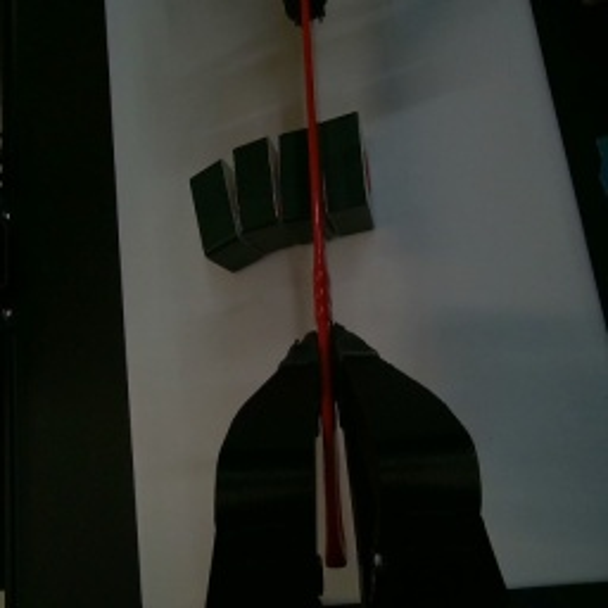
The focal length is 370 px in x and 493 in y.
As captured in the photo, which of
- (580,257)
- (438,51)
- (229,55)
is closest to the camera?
(580,257)

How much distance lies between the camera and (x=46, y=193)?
291 millimetres

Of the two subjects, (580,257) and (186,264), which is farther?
(186,264)

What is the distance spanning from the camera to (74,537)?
249mm

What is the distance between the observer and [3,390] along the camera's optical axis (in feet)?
0.91

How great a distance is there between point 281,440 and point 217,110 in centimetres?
22.6

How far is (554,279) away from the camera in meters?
0.19

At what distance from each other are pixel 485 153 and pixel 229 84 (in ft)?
0.56

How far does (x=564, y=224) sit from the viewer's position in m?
0.19

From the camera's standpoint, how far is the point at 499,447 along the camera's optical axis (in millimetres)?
190

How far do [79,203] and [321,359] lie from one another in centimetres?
25.2

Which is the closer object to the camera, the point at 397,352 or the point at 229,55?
the point at 397,352

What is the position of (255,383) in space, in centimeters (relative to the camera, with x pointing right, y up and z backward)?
(-3.1, -3.6, -22.8)

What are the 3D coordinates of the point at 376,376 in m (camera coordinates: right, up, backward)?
(0.018, -0.014, -0.098)

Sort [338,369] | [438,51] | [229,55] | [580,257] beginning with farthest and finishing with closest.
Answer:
[229,55] > [438,51] > [580,257] > [338,369]

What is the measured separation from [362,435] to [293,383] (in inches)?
0.87

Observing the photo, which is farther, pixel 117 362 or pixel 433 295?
pixel 117 362

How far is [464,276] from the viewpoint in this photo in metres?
0.20

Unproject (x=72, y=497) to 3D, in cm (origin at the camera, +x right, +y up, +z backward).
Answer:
(-16.1, -10.0, -25.4)

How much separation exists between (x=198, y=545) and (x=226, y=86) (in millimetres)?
227

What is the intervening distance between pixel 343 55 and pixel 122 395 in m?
0.22

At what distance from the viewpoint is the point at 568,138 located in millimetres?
197

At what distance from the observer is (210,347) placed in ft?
0.78
